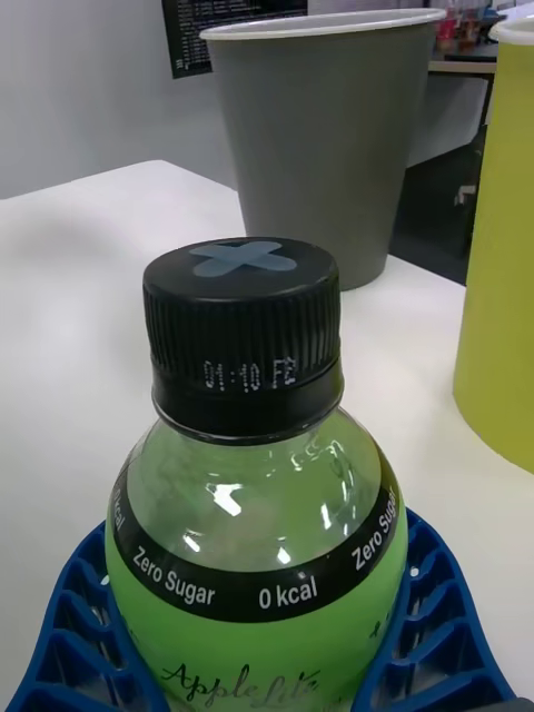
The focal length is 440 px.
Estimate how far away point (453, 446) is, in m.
0.300
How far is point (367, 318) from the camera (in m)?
0.422
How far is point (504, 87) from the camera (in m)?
0.201
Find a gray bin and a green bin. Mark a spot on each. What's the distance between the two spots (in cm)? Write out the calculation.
Gray bin: at (324, 145), depth ≈ 35.4 cm
Green bin: at (505, 279), depth ≈ 23.3 cm
Gap in the image plane ≈ 15.4 cm
Depth gap = 35.4 - 23.3 = 12.1 cm
Straight-line distance = sqrt(gap in the image plane^2 + depth gap^2) = sqrt(15.4^2 + 12.1^2) = 19.6 cm
